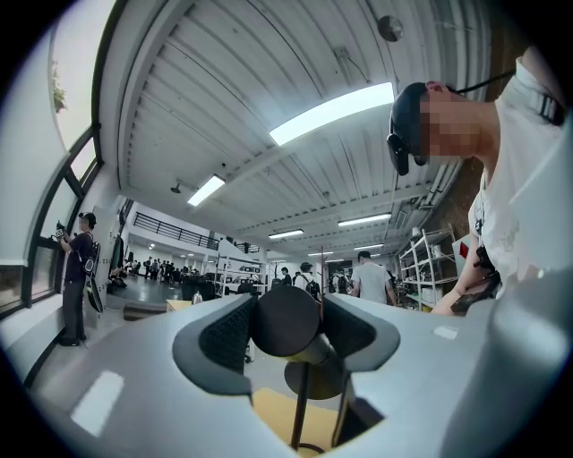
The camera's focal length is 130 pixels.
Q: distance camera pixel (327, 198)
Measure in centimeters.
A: It's about 279.6 centimeters away.
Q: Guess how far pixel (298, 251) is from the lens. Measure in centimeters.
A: Approximately 519.4 centimeters.
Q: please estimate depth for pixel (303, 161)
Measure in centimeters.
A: Maybe 192.2 centimeters.
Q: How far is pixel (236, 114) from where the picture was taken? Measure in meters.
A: About 1.227 meters from the camera.
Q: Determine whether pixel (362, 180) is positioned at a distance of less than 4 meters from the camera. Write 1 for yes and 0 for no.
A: 1
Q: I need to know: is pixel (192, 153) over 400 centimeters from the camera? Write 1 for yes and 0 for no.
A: 0
